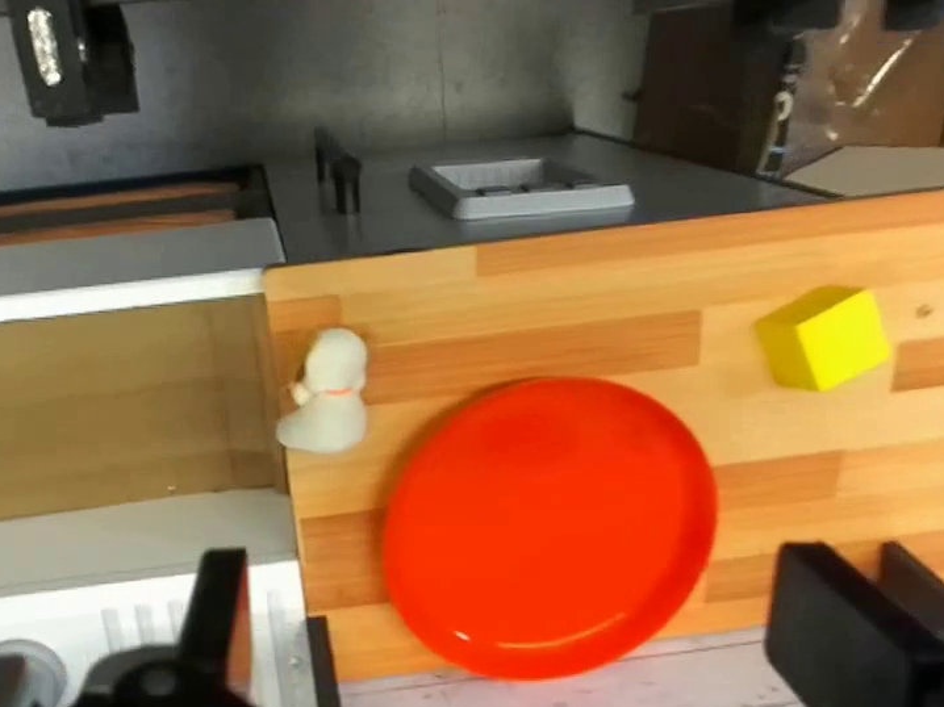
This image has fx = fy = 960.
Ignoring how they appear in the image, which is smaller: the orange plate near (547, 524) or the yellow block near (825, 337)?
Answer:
the yellow block
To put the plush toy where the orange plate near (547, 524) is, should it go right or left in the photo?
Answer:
right
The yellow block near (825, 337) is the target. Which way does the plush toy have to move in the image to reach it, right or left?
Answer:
right
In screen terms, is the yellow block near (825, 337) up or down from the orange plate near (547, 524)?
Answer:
up
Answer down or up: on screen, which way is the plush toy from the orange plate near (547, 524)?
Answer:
up
